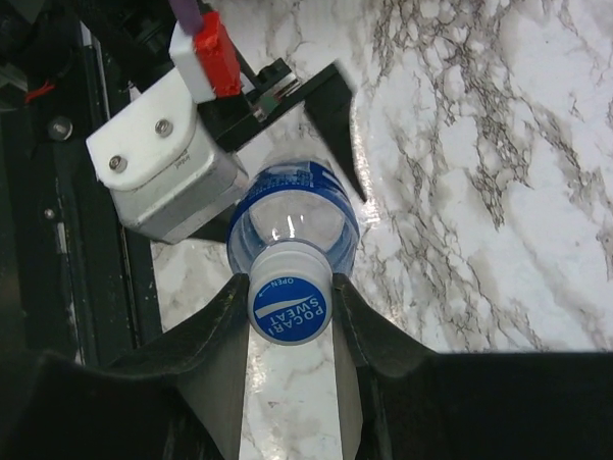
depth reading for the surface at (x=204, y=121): 5 inches.
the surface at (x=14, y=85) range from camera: 19 inches.
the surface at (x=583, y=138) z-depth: 16 inches.
